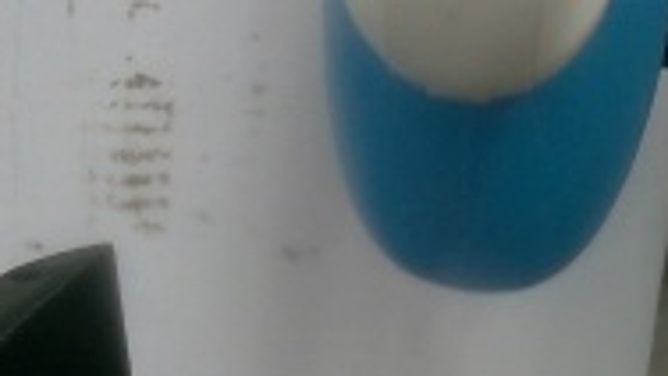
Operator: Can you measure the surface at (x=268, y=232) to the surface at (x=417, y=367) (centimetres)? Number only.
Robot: 9.1
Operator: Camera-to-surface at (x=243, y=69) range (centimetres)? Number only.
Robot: 35.3
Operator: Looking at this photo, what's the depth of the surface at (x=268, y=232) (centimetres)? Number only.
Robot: 35.4
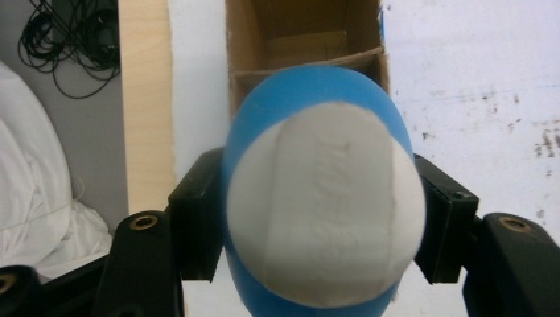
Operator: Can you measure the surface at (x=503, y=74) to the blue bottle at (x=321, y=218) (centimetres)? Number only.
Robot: 36.5
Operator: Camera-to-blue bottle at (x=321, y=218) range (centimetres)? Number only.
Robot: 5.9
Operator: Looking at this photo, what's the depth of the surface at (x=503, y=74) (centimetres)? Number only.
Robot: 31.4
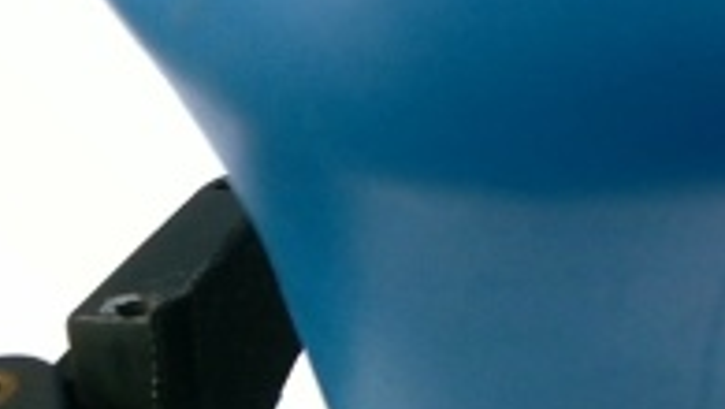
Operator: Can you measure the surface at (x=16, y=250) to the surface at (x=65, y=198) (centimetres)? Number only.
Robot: 2.2
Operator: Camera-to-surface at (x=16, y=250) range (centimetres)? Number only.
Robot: 26.1
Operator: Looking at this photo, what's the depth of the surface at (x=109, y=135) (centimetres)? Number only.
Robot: 29.3
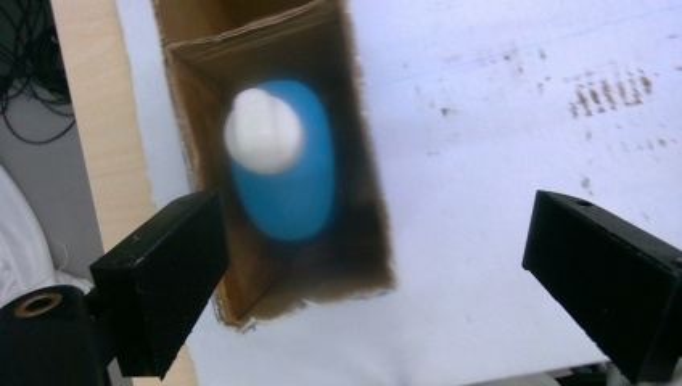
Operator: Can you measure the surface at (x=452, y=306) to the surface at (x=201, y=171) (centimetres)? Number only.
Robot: 25.7
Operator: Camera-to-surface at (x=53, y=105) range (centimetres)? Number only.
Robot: 109.5
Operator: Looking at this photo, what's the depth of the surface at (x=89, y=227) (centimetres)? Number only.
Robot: 107.9
